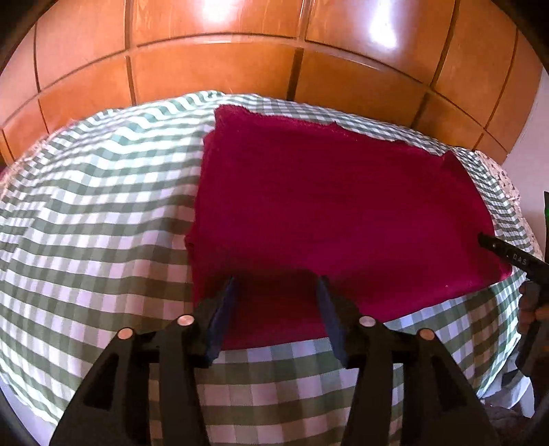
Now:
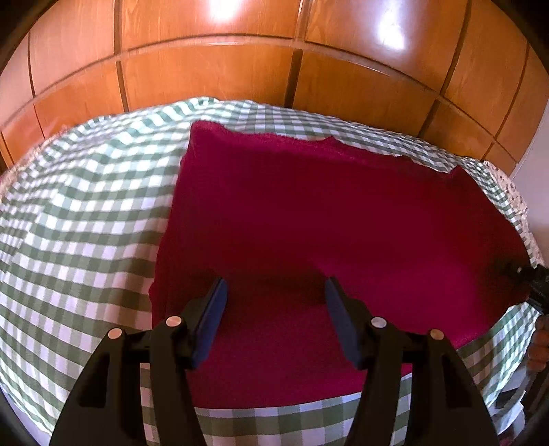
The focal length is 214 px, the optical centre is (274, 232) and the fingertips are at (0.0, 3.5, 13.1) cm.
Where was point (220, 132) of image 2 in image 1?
[243, 114]
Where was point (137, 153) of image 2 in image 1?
[157, 135]
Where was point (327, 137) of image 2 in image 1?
[330, 123]
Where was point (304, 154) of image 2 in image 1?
[316, 135]
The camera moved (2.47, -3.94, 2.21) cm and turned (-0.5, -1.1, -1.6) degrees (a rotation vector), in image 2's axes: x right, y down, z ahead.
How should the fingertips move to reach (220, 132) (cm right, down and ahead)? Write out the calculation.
Match in image 1: (243, 114)
Lens distortion: large, but it mostly cancels out here
With the camera's turn undone = (243, 114) rotated by (0.5, 1.1, 1.6) degrees = (250, 111)
Disparity in x = 250 − 220 = 30 px
Pixels from centre = 250 − 274 = -24 px
Depth = (focal length × move right − pixels from centre × move ahead) ÷ disparity = (214 × 2.47 − (-24) × 2.21) ÷ 30 = (528.58 − (-53.04)) ÷ 30 = 581.62 ÷ 30 = 19.4 cm
Right of the camera ≈ -5.4 cm
Down from the camera ≈ -10.0 cm
Offset = (right, down, depth) − fingertips = (-5.4, -10.0, 19.4) − (0.0, 3.5, 13.1) = (-5.4, -13.5, 6.3) cm
Between the fingers? no
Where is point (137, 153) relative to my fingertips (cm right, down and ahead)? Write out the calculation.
Match in image 1: (157, 135)
Lens distortion: too large to triangulate
Depth by eye ≈ 22.8 cm
Right of the camera ≈ -18.2 cm
Down from the camera ≈ -10.5 cm
Offset = (right, down, depth) − fingertips = (-18.2, -10.5, 22.8) − (0.0, 3.5, 13.1) = (-18.2, -14.0, 9.7) cm
Between the fingers? no
